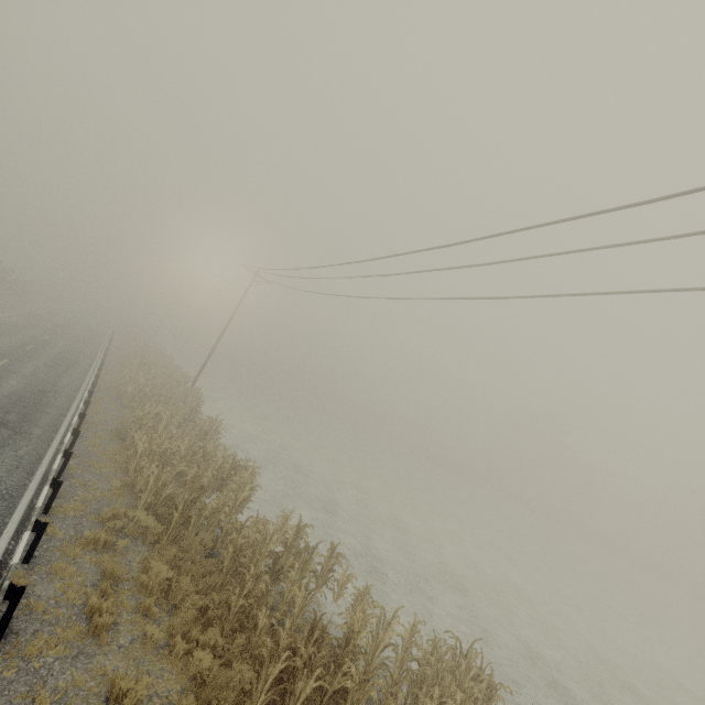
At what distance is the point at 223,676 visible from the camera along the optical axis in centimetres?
662

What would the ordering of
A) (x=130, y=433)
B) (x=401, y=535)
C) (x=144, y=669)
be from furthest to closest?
(x=401, y=535) → (x=130, y=433) → (x=144, y=669)

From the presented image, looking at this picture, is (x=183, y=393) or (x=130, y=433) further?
(x=183, y=393)

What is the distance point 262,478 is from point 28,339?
2014cm

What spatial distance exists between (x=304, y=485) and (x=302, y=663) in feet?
49.5

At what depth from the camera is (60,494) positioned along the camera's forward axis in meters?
10.4

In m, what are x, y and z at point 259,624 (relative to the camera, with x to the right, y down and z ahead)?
(-2.16, 6.29, 8.16)

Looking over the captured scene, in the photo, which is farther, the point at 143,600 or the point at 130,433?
the point at 130,433

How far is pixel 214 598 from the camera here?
846cm

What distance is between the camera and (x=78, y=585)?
25.1 feet

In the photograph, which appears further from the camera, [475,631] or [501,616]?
[501,616]

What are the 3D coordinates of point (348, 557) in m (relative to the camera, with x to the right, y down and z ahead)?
(-0.16, 8.73, 14.98)

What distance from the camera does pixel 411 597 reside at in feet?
46.0

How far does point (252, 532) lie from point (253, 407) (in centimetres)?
3324

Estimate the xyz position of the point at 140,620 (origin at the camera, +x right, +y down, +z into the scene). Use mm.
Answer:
(-4493, 5683, 7469)

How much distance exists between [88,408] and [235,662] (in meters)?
15.5

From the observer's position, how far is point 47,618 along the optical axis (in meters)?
6.68

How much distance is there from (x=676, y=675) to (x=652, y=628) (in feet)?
28.2

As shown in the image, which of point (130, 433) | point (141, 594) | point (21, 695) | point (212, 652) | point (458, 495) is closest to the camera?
point (21, 695)

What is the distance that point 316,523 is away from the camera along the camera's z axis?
16938 millimetres
